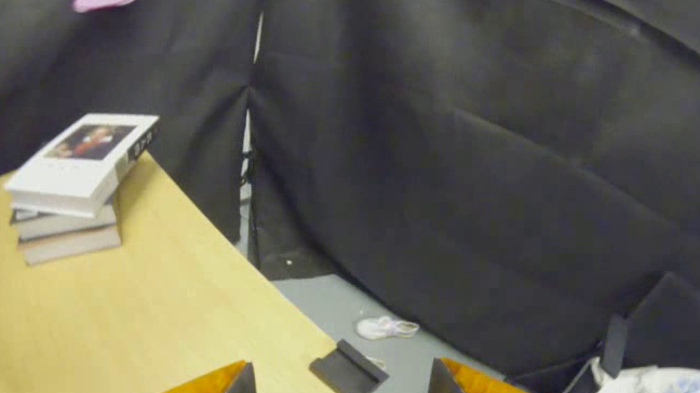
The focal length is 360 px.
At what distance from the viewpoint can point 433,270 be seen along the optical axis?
3.429 feet

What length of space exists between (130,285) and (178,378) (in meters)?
0.153

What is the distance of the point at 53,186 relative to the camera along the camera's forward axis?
12.37 inches

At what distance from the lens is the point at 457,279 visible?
101.0 cm

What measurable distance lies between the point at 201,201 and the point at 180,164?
18.8 centimetres

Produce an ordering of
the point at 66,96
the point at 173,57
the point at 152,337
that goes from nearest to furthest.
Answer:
the point at 152,337
the point at 66,96
the point at 173,57

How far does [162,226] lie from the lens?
44.6 cm

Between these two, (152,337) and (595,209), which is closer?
(152,337)

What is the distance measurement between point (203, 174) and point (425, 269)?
79.6 centimetres

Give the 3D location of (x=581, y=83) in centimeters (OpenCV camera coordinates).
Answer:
(49.4, -29.2, 58.7)

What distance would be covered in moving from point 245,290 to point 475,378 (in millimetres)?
326

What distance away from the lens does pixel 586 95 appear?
594mm

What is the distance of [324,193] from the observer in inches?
44.40

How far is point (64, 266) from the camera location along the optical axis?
0.337 meters

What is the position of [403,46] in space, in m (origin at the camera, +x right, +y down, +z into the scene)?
(0.131, -0.417, 0.768)

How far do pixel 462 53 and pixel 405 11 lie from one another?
182mm

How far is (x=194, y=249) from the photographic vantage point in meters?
0.421

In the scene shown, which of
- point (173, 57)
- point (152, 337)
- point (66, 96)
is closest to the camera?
point (152, 337)

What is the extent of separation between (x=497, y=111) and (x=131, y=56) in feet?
2.912

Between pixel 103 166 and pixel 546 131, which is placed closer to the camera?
pixel 103 166

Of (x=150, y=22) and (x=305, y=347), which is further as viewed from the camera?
(x=150, y=22)

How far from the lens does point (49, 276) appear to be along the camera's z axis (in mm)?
313

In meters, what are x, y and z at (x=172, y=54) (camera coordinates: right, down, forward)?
(-0.458, -0.443, 0.760)
